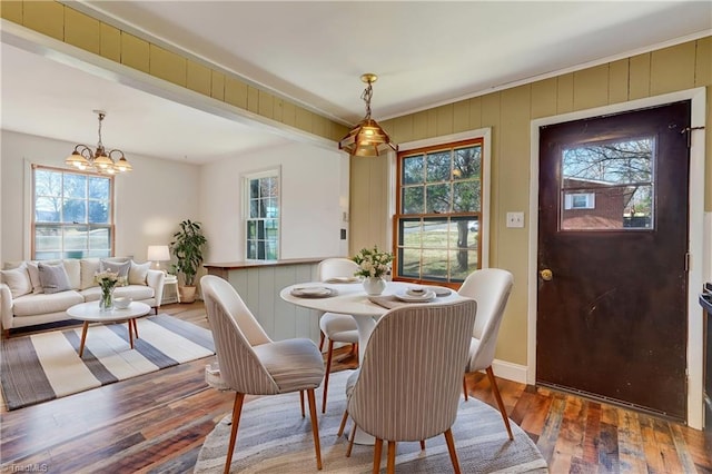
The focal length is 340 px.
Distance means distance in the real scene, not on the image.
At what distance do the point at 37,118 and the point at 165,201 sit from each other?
221 cm

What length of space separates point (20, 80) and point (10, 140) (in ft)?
7.15

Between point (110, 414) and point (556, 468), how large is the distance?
2705 mm

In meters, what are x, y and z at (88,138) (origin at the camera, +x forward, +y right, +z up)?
(4.64, -3.70, 1.36)

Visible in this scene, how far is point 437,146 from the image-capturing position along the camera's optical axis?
3.24 m

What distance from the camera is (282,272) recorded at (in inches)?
120

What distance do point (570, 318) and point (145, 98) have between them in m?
4.17

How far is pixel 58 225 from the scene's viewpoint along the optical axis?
486cm

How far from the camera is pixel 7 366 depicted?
2.94m

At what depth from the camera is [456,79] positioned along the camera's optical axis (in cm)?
267

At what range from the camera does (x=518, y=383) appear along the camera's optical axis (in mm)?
2727

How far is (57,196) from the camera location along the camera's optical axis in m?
4.84

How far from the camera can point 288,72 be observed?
2600 mm

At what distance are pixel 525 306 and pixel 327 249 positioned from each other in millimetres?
2319

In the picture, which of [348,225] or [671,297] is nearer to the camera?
[671,297]

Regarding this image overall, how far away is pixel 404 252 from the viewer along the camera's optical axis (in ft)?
11.5

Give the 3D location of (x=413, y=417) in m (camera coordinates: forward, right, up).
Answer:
(1.30, 0.22, -0.70)

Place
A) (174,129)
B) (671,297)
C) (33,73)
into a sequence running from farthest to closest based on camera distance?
(174,129) > (33,73) > (671,297)

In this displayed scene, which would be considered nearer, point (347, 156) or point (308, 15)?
point (308, 15)

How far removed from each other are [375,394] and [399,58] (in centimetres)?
215

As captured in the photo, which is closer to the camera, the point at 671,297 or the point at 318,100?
the point at 671,297

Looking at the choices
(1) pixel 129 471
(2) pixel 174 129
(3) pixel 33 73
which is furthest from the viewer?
(2) pixel 174 129

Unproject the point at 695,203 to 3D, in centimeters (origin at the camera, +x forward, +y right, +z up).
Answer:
(208, 210, 21)
